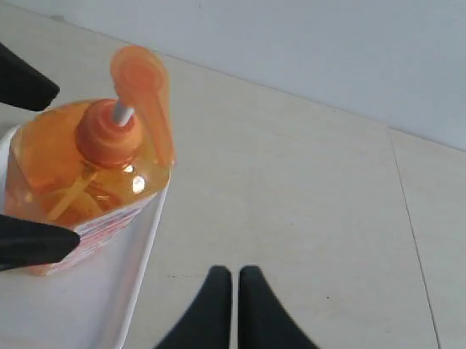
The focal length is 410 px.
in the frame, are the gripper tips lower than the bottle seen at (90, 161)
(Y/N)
Y
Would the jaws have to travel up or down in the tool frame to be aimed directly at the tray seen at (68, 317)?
down
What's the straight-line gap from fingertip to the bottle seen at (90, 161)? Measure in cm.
about 18.3 centimeters
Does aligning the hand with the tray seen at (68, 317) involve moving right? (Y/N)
N
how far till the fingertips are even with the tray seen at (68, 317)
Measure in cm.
about 21.8 centimeters
